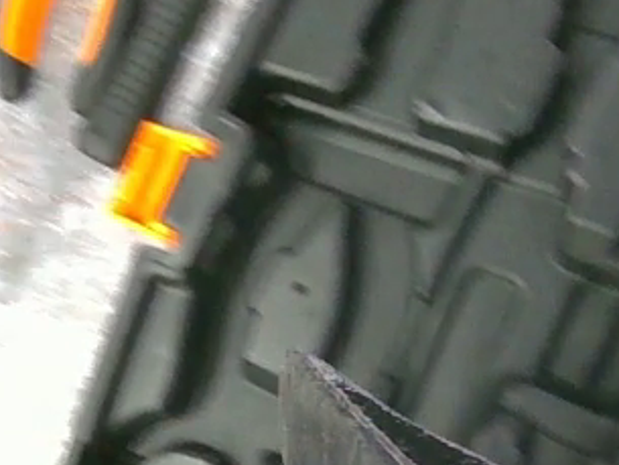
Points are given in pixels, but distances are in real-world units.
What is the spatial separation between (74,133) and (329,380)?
0.22 m

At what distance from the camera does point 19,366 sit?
1.016 ft

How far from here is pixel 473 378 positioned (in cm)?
25.5

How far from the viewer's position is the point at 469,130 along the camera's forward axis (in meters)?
0.25

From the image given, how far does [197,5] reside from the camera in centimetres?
30.7

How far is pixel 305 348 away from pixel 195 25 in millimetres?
124

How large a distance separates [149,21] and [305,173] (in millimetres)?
81

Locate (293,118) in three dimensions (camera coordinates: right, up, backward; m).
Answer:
(-0.006, 0.036, -0.283)

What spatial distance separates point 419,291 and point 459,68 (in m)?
0.06

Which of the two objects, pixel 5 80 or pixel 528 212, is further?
pixel 5 80

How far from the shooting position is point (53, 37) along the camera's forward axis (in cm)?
33.4

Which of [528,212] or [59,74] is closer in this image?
[528,212]

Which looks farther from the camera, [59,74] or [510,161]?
[59,74]

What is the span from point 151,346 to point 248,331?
0.03 meters

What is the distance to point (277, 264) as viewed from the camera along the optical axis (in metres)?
0.27

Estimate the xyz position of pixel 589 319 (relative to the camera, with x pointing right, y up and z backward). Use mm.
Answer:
(71, -23, -252)

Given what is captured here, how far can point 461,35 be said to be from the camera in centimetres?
25.8

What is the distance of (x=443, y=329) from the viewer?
0.26 m

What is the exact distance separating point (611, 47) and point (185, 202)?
12.2cm

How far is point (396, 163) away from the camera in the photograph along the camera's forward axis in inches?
10.85

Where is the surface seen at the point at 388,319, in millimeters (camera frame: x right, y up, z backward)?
(21, -25, -264)
